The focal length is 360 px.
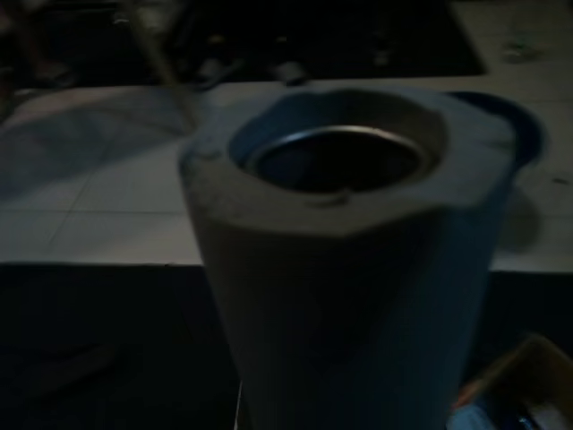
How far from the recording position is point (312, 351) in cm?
7.3

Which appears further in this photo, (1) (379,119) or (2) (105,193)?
(2) (105,193)

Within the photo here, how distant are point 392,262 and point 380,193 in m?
0.01

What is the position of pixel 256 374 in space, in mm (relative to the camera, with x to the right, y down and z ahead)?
(-8, 39, 87)

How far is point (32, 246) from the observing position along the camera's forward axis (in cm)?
103.6

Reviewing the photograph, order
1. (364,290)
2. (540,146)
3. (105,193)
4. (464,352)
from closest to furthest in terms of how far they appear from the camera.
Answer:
(364,290) → (464,352) → (540,146) → (105,193)

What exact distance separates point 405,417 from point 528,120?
3.023ft

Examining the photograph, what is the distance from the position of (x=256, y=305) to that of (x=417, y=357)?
3.4 cm

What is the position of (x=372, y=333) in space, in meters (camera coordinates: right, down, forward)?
(0.016, 0.023, 0.068)

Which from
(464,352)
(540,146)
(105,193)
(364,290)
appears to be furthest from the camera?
(105,193)

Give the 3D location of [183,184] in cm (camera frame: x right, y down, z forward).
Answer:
(-2.1, -0.6, 7.5)

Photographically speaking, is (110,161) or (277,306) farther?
(110,161)

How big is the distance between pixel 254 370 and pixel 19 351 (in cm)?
100.8

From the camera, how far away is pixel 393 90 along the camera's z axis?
91 millimetres

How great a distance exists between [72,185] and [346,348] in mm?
1323

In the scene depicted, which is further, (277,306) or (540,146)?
(540,146)

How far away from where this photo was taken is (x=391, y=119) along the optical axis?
3.58 inches

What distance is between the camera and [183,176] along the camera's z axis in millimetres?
75

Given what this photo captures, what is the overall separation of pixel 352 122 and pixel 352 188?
0.02m

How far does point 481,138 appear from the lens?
0.07m

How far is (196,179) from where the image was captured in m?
0.07

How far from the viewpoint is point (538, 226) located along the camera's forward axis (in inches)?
37.48

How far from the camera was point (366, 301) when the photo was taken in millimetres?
64
